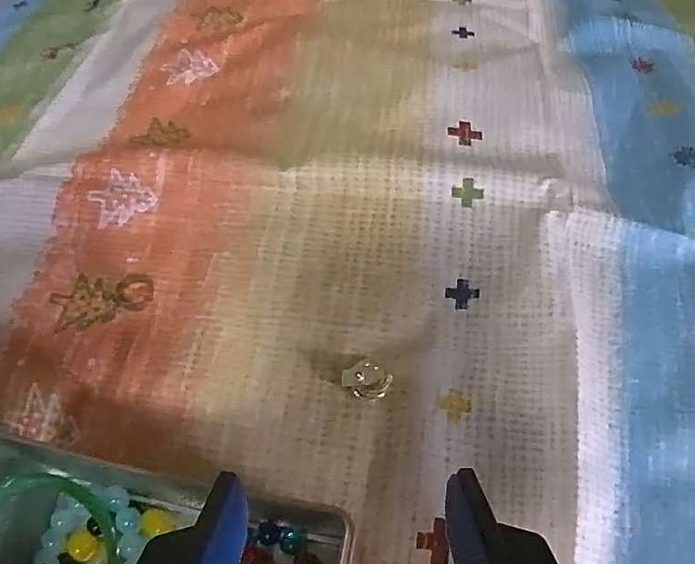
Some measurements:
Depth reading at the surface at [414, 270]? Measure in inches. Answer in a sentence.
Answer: The camera is 10.5 inches from the surface at [414, 270].
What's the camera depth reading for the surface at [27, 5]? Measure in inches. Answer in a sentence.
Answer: I'd estimate 18.7 inches.
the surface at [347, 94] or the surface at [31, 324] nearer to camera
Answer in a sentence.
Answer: The surface at [31, 324] is nearer.
